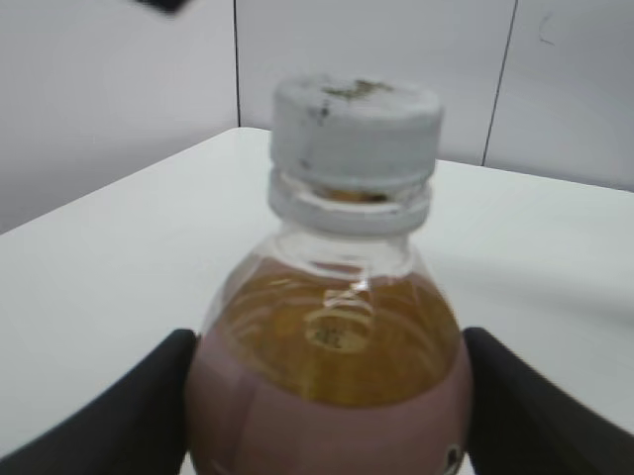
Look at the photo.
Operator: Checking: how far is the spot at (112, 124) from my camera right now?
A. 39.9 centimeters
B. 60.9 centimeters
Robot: B. 60.9 centimeters
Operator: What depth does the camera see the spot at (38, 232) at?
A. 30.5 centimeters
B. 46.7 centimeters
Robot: B. 46.7 centimeters
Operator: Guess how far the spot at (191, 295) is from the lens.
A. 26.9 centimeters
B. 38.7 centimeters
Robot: B. 38.7 centimeters
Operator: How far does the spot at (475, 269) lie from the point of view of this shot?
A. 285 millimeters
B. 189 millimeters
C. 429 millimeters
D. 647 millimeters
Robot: C. 429 millimeters
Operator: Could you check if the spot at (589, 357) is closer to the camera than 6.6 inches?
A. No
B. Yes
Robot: A. No
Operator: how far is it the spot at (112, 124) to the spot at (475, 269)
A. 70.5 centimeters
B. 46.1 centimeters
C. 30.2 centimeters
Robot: B. 46.1 centimeters
